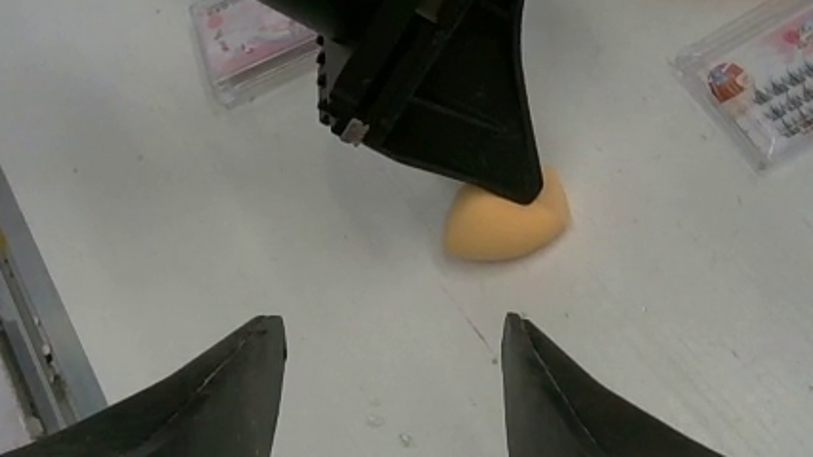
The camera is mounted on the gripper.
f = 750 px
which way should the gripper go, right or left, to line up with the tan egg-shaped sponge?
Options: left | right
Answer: right
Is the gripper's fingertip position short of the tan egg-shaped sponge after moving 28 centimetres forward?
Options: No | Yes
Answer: No
